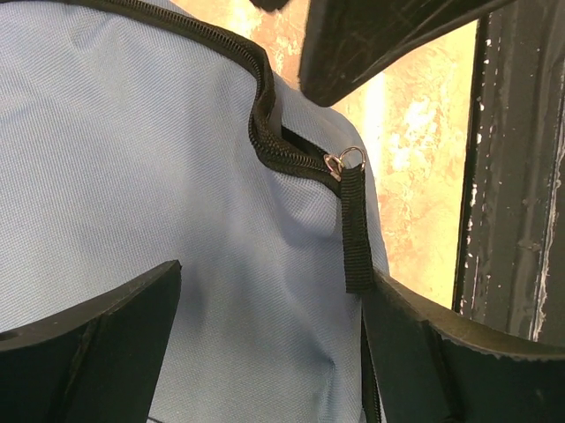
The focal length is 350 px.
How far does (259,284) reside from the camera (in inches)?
6.54

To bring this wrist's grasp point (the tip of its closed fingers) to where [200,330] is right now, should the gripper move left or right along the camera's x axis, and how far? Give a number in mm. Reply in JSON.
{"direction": "left", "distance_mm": 32}

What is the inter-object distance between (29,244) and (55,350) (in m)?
0.115

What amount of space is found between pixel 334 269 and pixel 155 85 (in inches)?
4.76

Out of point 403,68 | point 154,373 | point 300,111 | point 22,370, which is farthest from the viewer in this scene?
point 403,68

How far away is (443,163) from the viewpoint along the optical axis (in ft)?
0.893

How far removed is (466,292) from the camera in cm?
28.3

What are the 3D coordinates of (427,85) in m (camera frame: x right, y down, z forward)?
(0.108, -0.100, 0.265)

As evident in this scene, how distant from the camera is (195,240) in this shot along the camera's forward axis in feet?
0.538

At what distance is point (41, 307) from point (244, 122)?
12.5cm

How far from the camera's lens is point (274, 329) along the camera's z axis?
16.3cm

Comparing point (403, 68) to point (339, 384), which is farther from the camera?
point (403, 68)

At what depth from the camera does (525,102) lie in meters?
0.261

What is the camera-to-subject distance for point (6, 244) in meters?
0.155

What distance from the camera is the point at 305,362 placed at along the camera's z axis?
0.532ft

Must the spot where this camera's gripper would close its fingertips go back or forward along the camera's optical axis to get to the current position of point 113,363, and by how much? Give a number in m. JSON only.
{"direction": "back", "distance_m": 0.058}

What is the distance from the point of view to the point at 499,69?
260 millimetres

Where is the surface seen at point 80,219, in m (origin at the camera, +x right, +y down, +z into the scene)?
(-0.097, 0.003, 0.159)

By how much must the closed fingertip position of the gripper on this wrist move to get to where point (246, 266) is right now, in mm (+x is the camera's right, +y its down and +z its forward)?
(-12, 1, 18)

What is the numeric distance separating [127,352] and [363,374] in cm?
10.9

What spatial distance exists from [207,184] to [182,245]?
3.1 centimetres

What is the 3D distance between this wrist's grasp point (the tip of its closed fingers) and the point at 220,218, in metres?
0.038

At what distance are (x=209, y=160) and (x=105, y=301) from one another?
0.284 feet

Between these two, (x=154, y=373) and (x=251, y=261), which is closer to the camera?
(x=154, y=373)

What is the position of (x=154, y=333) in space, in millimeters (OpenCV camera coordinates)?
(-46, 41, 118)

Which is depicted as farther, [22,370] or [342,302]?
[342,302]

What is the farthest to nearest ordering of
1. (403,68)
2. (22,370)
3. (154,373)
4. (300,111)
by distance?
(403,68), (300,111), (154,373), (22,370)
